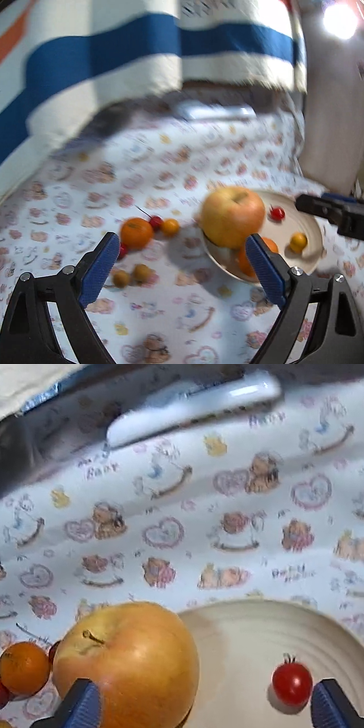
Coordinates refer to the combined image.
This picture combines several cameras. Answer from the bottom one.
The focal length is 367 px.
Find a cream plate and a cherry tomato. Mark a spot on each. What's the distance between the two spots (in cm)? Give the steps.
Cream plate: pixel (350, 656), depth ~ 20.4 cm
Cherry tomato: pixel (292, 683), depth ~ 19.9 cm
Difference across the image ~ 3.9 cm
Depth difference = 20.4 - 19.9 = 0.5 cm
Straight-line distance = sqrt(difference across the image**2 + depth difference**2) = sqrt(3.9**2 + 0.5**2) = 3.9 cm
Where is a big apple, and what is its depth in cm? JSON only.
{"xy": [135, 662], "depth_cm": 17.5}
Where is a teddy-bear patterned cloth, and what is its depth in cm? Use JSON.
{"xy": [266, 519], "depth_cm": 31.2}
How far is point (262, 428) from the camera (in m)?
0.251
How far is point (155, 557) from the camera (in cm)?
33.3
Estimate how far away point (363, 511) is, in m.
0.300
